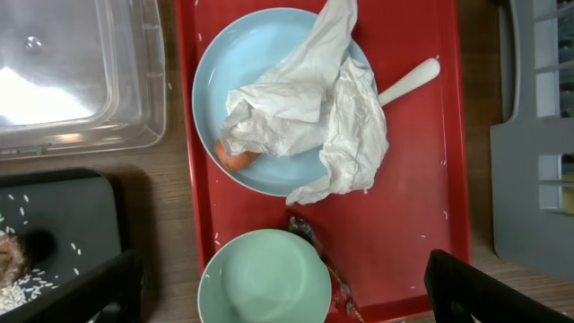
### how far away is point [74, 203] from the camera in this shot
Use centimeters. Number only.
27.1

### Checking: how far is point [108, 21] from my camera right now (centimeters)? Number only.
27.0

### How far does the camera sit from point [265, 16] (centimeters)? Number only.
28.2

